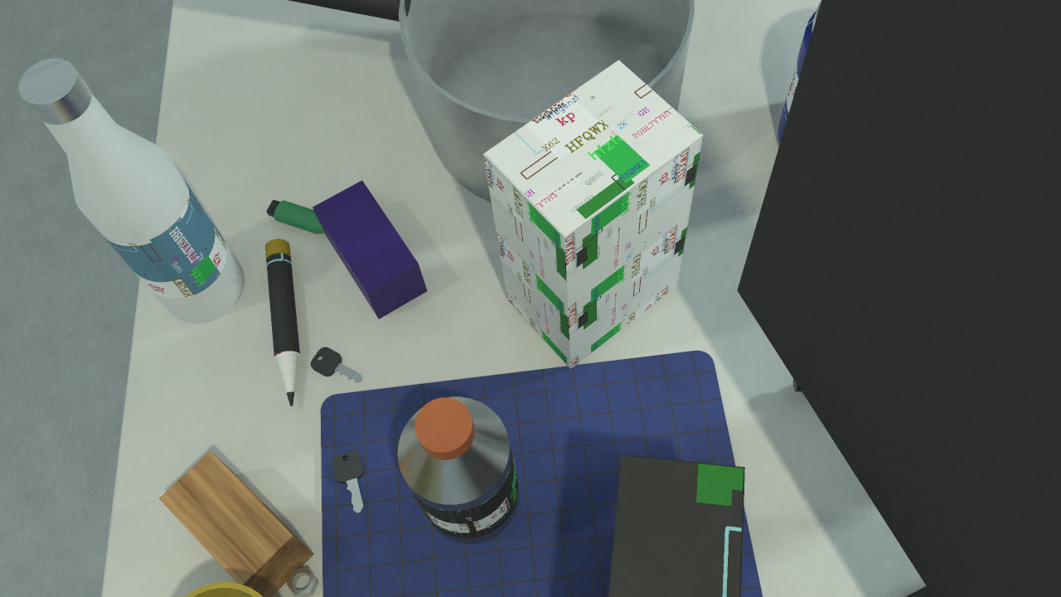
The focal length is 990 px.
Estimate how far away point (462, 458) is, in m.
0.523
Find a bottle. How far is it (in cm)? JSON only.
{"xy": [460, 468], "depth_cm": 52.5}
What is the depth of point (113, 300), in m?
1.574
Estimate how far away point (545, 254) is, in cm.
55.5
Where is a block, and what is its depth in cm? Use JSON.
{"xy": [235, 526], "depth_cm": 58.4}
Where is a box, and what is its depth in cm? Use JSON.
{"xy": [593, 209], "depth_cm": 51.6}
